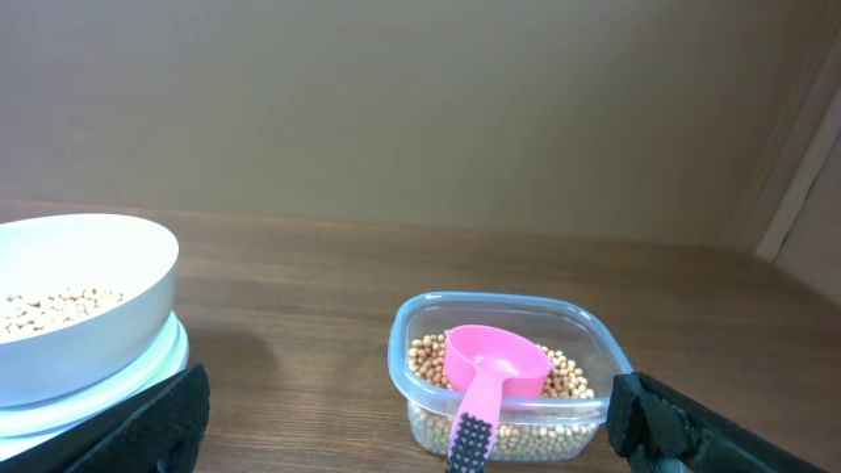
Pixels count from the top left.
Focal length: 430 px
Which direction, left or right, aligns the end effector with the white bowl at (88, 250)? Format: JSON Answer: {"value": "left"}
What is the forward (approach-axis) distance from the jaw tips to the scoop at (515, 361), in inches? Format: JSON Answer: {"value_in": 7.0}
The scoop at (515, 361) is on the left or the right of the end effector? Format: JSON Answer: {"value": "right"}
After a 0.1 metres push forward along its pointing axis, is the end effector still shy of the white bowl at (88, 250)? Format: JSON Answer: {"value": true}
